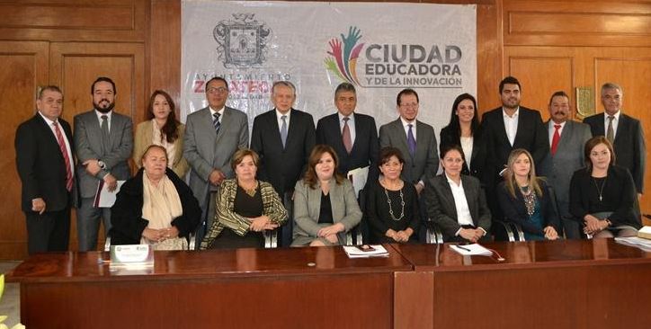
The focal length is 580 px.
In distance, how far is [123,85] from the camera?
5645 mm

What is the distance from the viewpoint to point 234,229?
368cm

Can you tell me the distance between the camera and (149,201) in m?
3.66

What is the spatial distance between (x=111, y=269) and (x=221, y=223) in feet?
4.42

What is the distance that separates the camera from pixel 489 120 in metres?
4.61

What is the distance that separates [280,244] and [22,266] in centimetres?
192

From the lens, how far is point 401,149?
4.50 metres

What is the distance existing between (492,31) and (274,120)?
274 centimetres

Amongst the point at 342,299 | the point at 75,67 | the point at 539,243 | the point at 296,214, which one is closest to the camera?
the point at 342,299

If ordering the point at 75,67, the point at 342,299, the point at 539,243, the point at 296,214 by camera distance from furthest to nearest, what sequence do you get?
the point at 75,67, the point at 296,214, the point at 539,243, the point at 342,299

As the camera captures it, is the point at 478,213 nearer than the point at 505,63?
Yes

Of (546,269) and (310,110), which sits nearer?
(546,269)

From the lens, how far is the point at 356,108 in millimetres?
5719

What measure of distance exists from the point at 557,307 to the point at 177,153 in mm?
2980

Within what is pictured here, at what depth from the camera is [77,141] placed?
14.3 ft

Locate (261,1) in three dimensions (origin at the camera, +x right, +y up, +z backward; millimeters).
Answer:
(-618, 1569, -5594)

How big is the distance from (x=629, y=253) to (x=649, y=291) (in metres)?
0.20

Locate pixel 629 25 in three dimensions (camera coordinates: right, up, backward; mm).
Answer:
(3252, 1484, -6219)

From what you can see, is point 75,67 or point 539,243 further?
point 75,67

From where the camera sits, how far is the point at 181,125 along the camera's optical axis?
4.58 metres

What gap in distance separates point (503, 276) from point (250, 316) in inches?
42.1

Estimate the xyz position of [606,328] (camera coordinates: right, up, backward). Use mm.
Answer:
(1208, -705, -2502)

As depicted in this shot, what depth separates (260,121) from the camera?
14.7 ft
